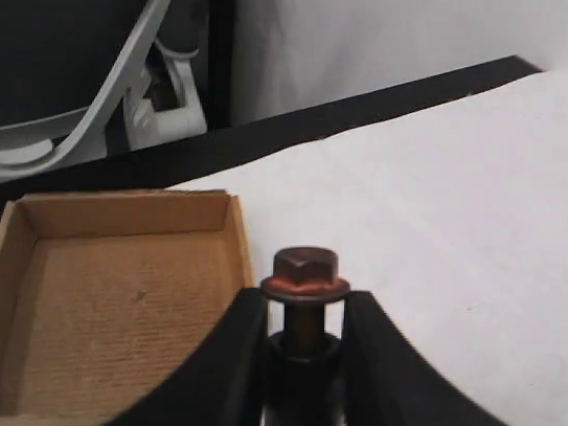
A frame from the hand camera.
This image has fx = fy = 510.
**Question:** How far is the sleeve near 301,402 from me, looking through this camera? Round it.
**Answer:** The depth is 4 inches.

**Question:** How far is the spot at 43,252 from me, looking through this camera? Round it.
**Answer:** The depth is 15 inches.

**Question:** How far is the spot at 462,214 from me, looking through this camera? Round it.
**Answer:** The depth is 18 inches.

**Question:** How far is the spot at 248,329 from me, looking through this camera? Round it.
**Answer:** The depth is 4 inches.

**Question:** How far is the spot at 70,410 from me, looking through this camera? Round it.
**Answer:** The depth is 12 inches.

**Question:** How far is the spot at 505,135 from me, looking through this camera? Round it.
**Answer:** The depth is 22 inches.

